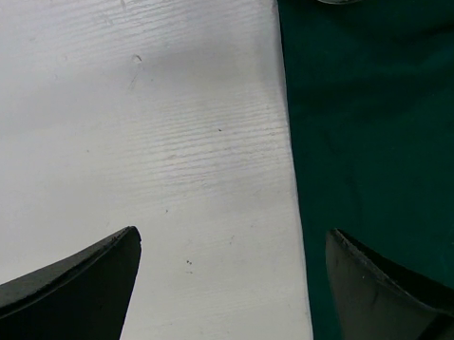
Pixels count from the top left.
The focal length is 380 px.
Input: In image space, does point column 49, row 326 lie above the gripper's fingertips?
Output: No.
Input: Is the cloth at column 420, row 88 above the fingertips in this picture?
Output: Yes.
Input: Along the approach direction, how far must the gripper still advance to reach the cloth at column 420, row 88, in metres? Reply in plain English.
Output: Depth-wise, along the approach, the cloth at column 420, row 88 lies in front of the fingers by 0.134 metres.
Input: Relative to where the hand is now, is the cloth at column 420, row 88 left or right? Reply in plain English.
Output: To grasp the cloth at column 420, row 88, the jaws have to slide right.
